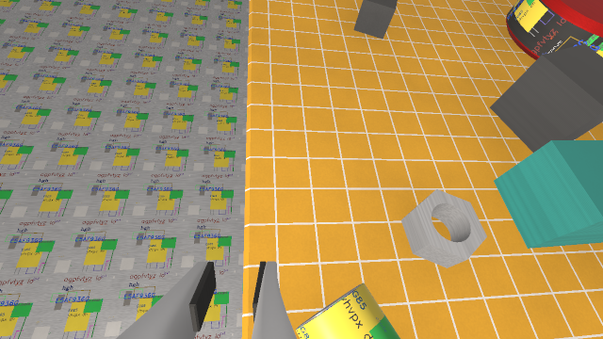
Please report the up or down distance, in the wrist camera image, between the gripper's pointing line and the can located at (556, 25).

Looking through the wrist camera, the vertical separation between the gripper's forward line and the can located at (556, 25) is 0.088 metres up.

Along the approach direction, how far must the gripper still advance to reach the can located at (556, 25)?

The approach-axis offset between the TCP and the can located at (556, 25) is 0.133 metres.

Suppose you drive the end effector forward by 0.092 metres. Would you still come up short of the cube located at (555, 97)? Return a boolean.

false

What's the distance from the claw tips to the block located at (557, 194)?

Straight-line range from the fingertips to the block located at (557, 194): 0.128 metres.

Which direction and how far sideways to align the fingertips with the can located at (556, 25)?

I need to move sideways to line up with the can located at (556, 25), and the move is 0.191 metres right.

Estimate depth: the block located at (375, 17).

The block located at (375, 17) appears at a camera distance of 0.189 metres.

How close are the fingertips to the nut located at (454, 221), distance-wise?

The separation between the fingertips and the nut located at (454, 221) measures 0.091 metres.

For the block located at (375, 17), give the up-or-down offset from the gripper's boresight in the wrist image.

In tool coordinates, the vertical delta from the gripper's pointing axis to the block located at (375, 17) is 0.092 metres up.

